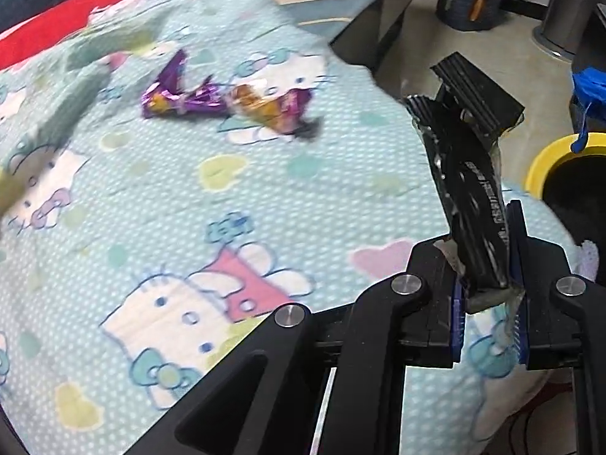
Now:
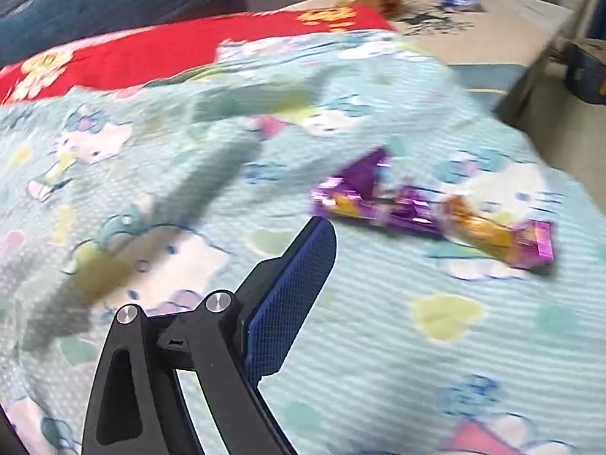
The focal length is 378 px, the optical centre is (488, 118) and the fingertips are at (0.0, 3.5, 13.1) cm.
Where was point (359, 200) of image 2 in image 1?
[168, 95]
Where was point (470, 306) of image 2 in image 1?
[240, 162]
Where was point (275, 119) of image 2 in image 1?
[121, 54]
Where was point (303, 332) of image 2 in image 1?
[124, 195]
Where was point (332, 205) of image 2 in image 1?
[152, 104]
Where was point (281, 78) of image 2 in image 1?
[129, 23]
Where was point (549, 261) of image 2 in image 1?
[305, 123]
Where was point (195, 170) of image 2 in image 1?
[65, 99]
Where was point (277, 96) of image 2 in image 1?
[126, 39]
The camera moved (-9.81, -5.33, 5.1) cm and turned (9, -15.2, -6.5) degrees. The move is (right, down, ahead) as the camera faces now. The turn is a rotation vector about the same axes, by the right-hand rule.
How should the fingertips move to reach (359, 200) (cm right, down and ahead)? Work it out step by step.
Match in image 1: (168, 95)
Lens distortion: too large to triangulate
Depth ≈ 21.2 cm
Right of the camera ≈ -7.6 cm
Down from the camera ≈ 4.9 cm
From the fingertips = (right, down, depth) - fingertips = (-7.6, 4.9, 21.2) - (0.0, 3.5, 13.1) = (-7.6, 1.4, 8.1) cm
Would the fingertips close on that exact spot? no
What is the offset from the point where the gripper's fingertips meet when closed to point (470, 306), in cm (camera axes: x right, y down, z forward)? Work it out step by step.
Match in image 1: (240, 162)
Lens distortion: too large to triangulate
Depth ≈ 18.6 cm
Right of the camera ≈ -1.0 cm
Down from the camera ≈ 10.1 cm
From the fingertips = (right, down, depth) - fingertips = (-1.0, 10.1, 18.6) - (0.0, 3.5, 13.1) = (-1.0, 6.6, 5.5) cm
Would the fingertips close on that exact spot? no
